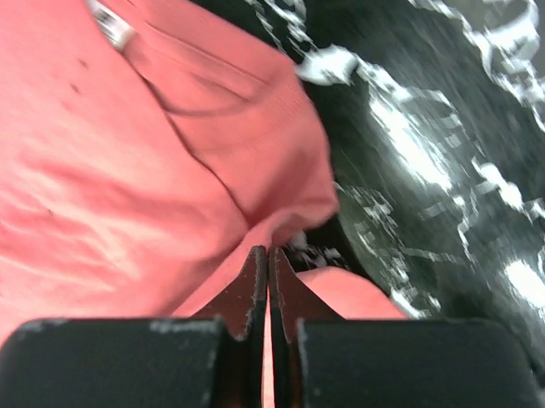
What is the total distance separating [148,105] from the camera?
0.191m

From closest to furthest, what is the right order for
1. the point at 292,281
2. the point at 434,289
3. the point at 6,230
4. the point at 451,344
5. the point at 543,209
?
the point at 451,344 → the point at 292,281 → the point at 543,209 → the point at 434,289 → the point at 6,230

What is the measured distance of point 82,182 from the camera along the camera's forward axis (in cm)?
21.9

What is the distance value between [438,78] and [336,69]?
47 mm

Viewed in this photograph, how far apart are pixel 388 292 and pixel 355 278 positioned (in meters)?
0.024

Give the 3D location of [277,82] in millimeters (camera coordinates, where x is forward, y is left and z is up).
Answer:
(178, -2, 59)

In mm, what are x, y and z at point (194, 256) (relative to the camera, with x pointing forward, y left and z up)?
(220, 47, -32)

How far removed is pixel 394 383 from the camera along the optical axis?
0.031 meters

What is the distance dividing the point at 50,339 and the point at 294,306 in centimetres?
6.1

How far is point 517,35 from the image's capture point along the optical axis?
0.513 ft

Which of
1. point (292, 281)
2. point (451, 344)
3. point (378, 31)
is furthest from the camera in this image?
point (378, 31)

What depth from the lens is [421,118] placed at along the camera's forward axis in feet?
0.581

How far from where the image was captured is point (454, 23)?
15.8 cm

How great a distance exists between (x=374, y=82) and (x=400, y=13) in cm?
3.0

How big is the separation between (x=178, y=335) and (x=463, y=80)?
17.9 cm

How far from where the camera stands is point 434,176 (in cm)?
18.8

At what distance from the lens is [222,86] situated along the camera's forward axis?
184 millimetres

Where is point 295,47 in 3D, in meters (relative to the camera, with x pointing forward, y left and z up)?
(0.173, -0.011, 0.074)

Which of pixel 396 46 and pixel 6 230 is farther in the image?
pixel 6 230

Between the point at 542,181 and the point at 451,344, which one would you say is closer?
the point at 451,344

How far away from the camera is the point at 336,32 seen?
0.168 m

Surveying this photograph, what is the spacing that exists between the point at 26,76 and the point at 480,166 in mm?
243

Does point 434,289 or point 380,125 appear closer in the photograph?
point 380,125
